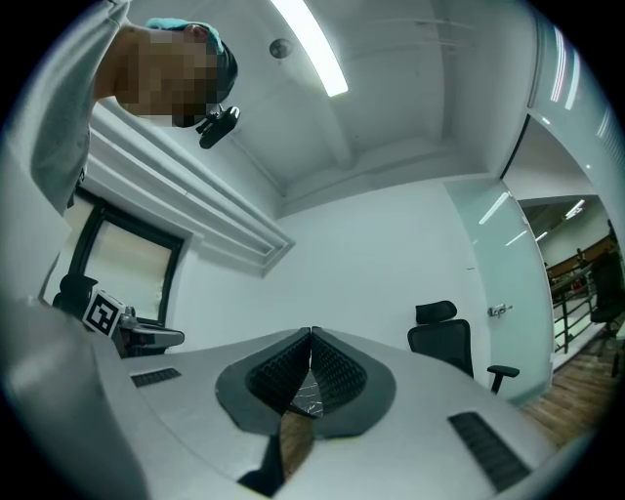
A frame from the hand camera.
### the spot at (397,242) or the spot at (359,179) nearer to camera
The spot at (397,242).

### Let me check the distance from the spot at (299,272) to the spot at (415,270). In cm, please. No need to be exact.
122 centimetres.

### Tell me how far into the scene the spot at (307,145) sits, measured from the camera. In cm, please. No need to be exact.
190 centimetres.

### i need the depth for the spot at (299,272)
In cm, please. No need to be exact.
172 centimetres.

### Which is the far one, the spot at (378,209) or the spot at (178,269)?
The spot at (378,209).

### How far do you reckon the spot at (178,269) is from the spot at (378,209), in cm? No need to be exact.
216 centimetres.

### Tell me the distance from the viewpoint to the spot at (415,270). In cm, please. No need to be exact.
119 centimetres.

